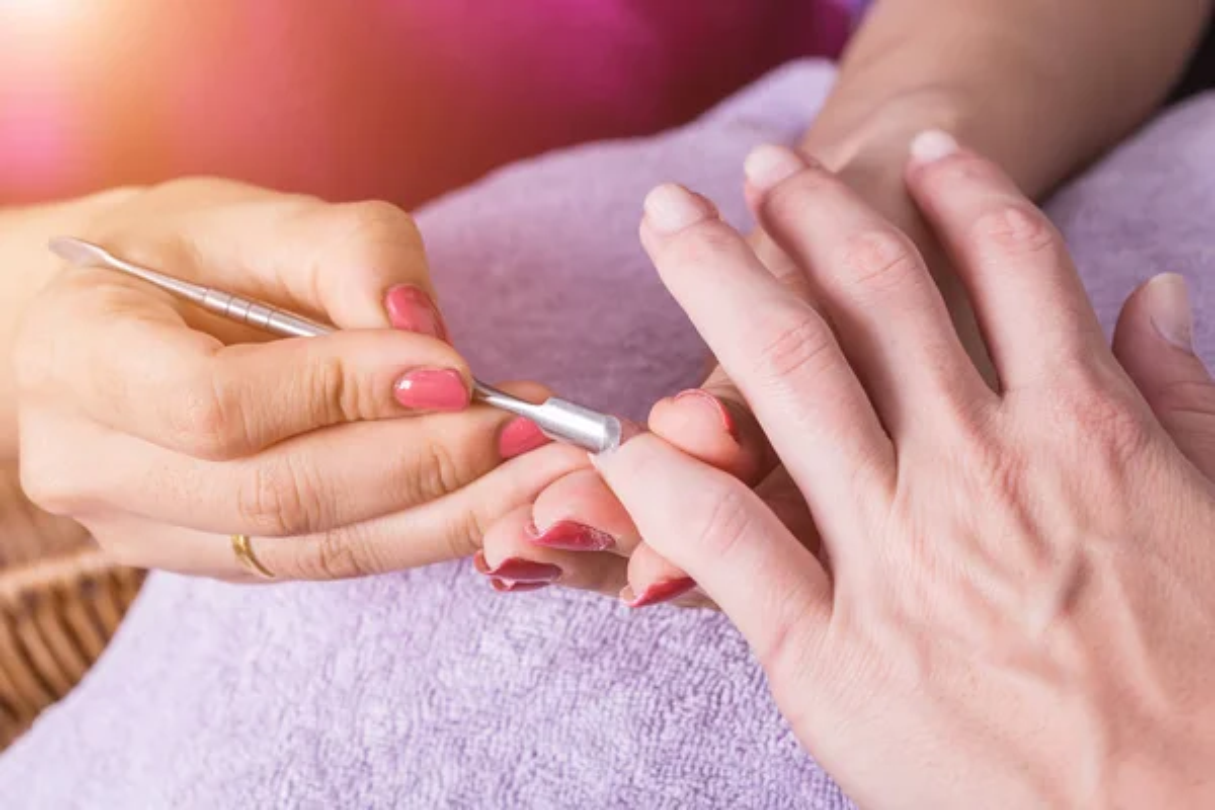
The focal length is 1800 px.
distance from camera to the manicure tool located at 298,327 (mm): 374
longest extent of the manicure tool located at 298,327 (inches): 4.7
